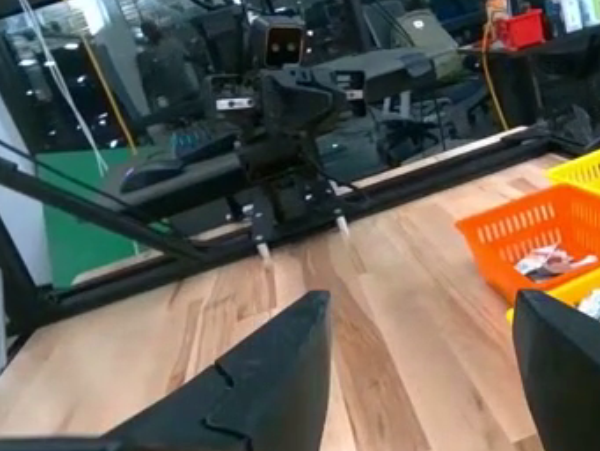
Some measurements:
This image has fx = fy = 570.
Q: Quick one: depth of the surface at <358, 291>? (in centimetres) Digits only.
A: 54.3
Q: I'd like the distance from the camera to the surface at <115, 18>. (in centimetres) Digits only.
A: 228.9
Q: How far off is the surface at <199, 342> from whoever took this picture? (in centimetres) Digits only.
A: 55.4
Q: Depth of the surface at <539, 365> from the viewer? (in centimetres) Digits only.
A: 8.8
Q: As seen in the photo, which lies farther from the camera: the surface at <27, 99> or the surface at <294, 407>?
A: surface at <27, 99>
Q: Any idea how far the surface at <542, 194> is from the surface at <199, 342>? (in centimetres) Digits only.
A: 34.7
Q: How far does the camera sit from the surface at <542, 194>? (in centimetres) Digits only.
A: 49.3
